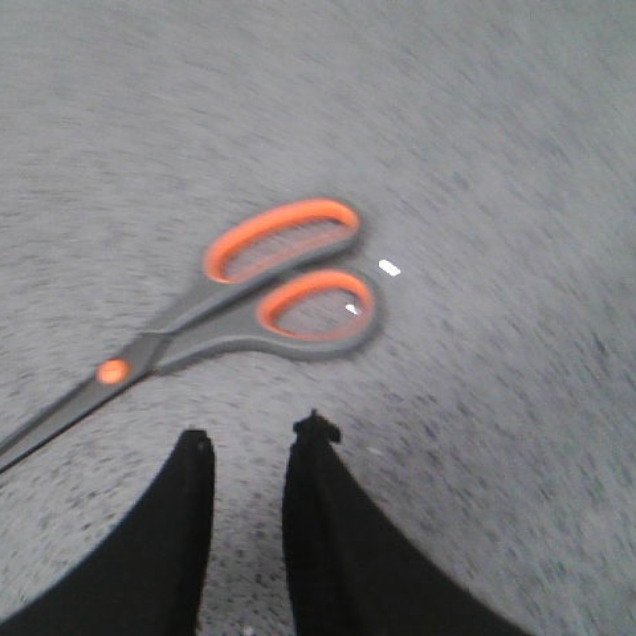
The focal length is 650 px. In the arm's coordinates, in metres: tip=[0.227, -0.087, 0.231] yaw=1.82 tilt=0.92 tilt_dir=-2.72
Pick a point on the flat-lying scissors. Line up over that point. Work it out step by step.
Flat-lying scissors: pixel (212, 325)
Where the gripper would land: (312, 575)
Offset right in the image ≈ -0.037 m
Offset up in the image ≈ 0.093 m
Image right, in the arm's axes = (cos(yaw), sin(yaw)) = (cos(1.82), sin(1.82)) = (-0.247, 0.969)
Image up, in the arm's axes = (-sin(yaw), cos(yaw)) = (-0.969, -0.247)
Move = offset right × image right + offset up × image up = -0.037 × (-0.247, 0.969) + 0.093 × (-0.969, -0.247) = (-0.081, -0.059) m
New position = tip + move = (0.227, -0.087) + (-0.081, -0.059) = (0.146, -0.146) m
Distance to move = √((-0.081)² + (-0.059)²) = 0.100 m
Lined up already (within 0.02 m)? 0.100 ≥ 0.02, so no
